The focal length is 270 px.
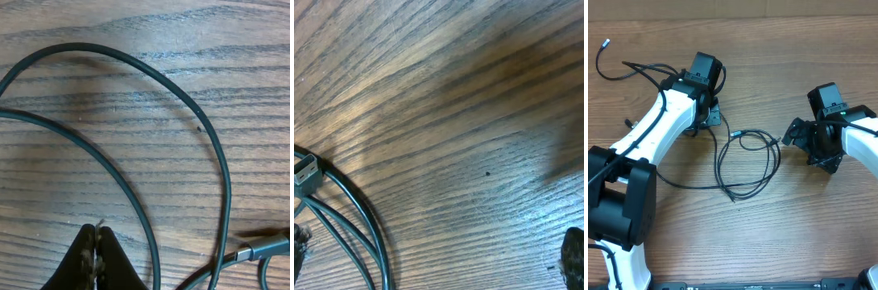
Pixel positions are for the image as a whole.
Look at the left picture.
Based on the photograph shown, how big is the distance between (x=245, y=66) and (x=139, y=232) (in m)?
0.104

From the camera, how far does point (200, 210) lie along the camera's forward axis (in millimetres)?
156

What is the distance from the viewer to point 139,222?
0.152 metres

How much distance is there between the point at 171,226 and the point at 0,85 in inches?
4.68

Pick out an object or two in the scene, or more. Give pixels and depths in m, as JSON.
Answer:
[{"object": "small plug", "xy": [257, 250], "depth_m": 0.150}]

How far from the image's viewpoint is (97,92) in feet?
0.446

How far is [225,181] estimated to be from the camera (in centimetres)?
15.0

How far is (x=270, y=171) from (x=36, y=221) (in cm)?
13.2

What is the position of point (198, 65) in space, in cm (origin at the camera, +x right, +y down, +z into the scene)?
(2.6, -4.0, 14.2)

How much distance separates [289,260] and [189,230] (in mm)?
62

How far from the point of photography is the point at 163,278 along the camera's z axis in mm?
161

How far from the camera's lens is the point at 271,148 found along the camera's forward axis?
15.6 centimetres

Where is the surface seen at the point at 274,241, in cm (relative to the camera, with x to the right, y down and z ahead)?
(6.7, 5.1, 15.3)

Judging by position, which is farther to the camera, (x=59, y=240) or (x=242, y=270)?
(x=242, y=270)

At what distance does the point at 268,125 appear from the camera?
0.153 m

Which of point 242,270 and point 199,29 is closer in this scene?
point 199,29

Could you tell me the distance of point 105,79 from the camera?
135mm
